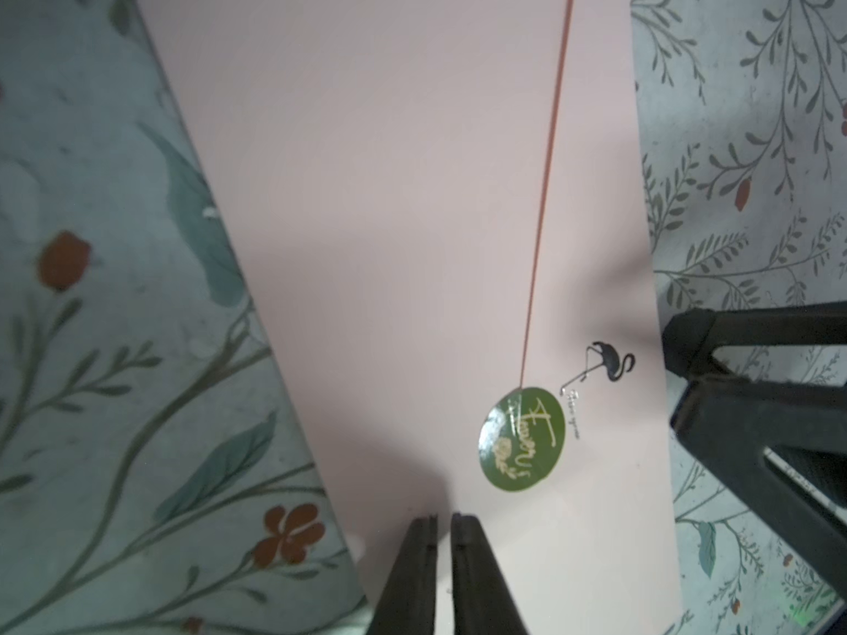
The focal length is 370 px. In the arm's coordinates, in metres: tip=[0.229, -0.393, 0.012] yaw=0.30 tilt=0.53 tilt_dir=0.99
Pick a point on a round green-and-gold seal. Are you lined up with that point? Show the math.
Round green-and-gold seal: at (524, 438)
Where the gripper would land: (452, 532)
Gap right in the image ≈ 0.019 m
Gap up in the image ≈ 0.021 m
Image right, in the arm's axes = (cos(yaw), sin(yaw)) = (cos(0.30), sin(0.30)) = (0.955, 0.296)
Image up, in the arm's axes = (-sin(yaw), cos(yaw)) = (-0.296, 0.955)
Move = gap right * image right + gap up * image up = 0.019 * (0.955, 0.296) + 0.021 * (-0.296, 0.955) = (0.012, 0.026) m
Target = tip + move = (0.229, -0.393) + (0.012, 0.026) = (0.241, -0.367) m
Length of the move = sqrt(0.012^2 + 0.026^2) = 0.029 m
Lined up (within 0.02 m)? 0.029 >= 0.02, so no
